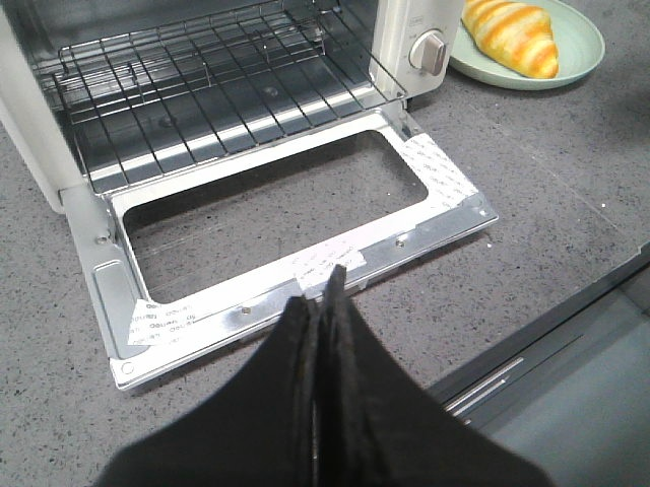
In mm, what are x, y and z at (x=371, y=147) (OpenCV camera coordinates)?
(43, -69, 467)

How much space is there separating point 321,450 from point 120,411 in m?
0.265

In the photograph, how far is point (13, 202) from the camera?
412mm

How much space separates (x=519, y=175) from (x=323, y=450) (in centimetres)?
41.2

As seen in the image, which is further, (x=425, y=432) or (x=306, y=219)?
(x=306, y=219)

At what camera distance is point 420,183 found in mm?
403

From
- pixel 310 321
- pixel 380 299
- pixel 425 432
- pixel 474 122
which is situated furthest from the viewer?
pixel 474 122

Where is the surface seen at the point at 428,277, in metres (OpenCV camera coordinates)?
(0.078, 0.043, 0.381)

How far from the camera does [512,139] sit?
1.591ft

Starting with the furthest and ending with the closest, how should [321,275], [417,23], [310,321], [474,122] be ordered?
[474,122], [417,23], [321,275], [310,321]

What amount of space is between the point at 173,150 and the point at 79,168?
0.069m

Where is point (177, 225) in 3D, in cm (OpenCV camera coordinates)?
(-12.0, 0.4, 40.3)

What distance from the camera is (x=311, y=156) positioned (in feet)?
1.503

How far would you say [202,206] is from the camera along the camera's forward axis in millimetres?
416

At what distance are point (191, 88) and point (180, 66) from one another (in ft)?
0.133

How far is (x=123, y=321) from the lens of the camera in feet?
1.014

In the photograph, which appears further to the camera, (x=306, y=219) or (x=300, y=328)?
(x=306, y=219)

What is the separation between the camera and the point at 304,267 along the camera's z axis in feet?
1.126

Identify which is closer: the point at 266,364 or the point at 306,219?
the point at 266,364

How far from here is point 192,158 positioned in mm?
394

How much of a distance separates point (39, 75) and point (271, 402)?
32.3 cm

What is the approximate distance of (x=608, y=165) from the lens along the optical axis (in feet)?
1.527

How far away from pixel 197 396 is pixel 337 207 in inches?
7.27
